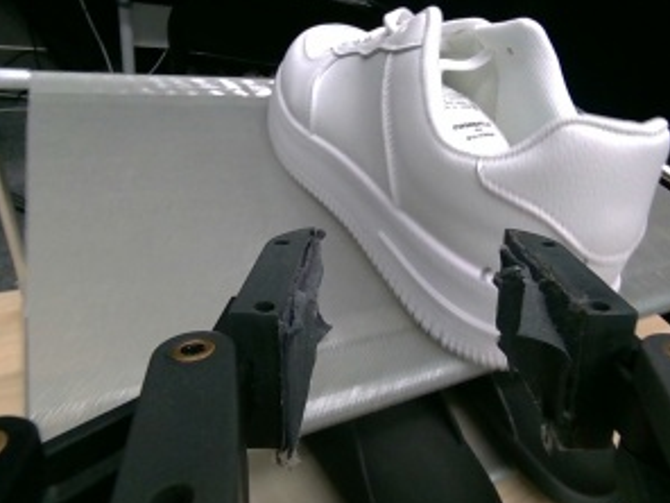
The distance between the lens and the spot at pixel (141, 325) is 18.1 centimeters.
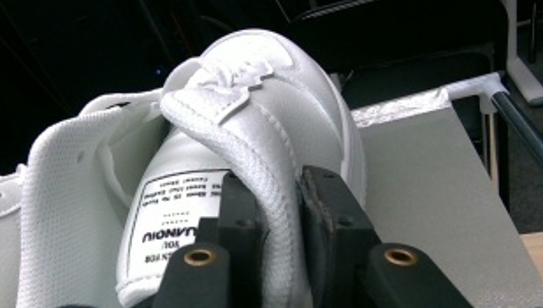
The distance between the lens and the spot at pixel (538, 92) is 152.6 centimeters.
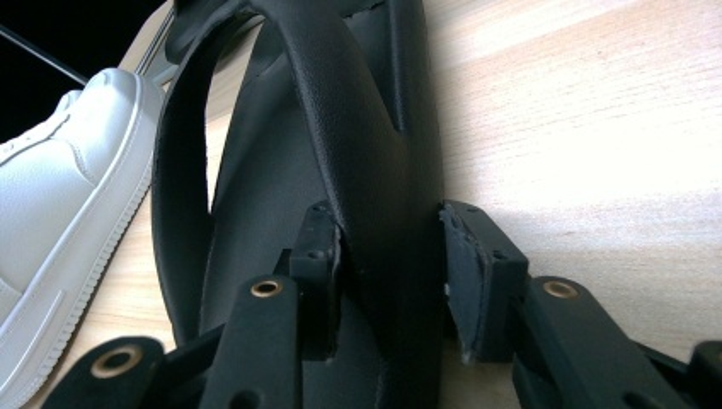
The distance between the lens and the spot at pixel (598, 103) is 10.9 centimeters.
